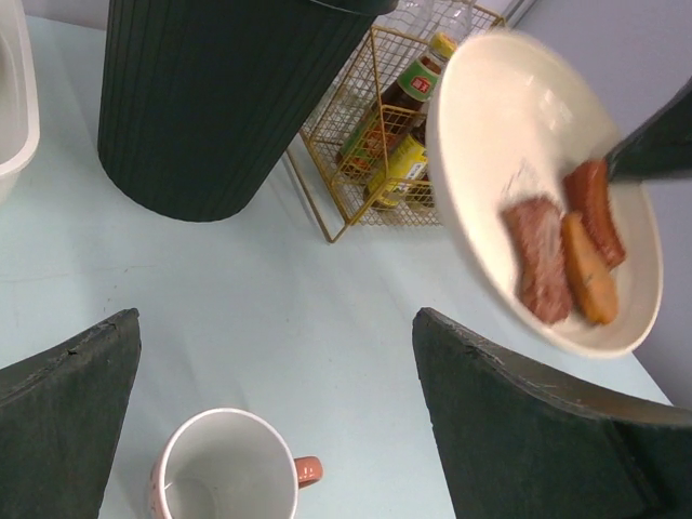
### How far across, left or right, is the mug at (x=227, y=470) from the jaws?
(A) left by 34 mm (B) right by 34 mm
(A) left by 34 mm

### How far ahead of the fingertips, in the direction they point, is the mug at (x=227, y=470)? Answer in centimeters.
1.1 cm.

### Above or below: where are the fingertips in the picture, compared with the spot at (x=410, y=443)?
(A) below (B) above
(B) above

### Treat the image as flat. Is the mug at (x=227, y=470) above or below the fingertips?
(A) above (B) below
(B) below

